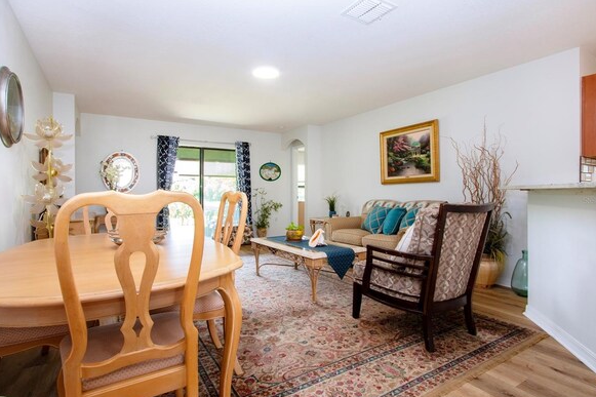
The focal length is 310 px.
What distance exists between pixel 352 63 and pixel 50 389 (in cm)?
348

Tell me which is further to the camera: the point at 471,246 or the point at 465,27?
the point at 465,27

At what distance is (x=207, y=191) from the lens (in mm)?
6162

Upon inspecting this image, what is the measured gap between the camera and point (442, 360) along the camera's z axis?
1.93 metres

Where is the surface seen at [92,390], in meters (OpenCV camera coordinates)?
(-0.64, 0.60, 0.97)

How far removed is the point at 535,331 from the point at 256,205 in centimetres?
502

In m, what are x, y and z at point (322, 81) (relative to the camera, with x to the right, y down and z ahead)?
(0.29, -1.41, 3.80)

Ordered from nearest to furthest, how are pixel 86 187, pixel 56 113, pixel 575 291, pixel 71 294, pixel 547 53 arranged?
pixel 71 294 < pixel 575 291 < pixel 547 53 < pixel 56 113 < pixel 86 187

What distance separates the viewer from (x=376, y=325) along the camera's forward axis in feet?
7.96

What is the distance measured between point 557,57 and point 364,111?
2.55 meters

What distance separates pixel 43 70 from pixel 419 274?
13.9 ft

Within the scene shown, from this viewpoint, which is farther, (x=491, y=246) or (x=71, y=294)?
(x=491, y=246)

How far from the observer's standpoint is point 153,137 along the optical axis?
18.3 feet

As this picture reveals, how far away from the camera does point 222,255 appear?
1465 mm

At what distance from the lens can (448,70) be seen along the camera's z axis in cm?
355

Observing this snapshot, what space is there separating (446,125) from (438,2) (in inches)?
84.1

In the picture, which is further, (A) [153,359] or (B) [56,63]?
(B) [56,63]

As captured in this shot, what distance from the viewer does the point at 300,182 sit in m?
7.56

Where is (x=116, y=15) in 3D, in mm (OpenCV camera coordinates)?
(-1384, -1390, 2369)

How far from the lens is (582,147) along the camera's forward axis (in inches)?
118

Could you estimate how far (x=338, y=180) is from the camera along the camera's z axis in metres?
5.91

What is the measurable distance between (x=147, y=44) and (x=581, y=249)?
367 centimetres

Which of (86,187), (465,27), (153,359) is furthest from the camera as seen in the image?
(86,187)
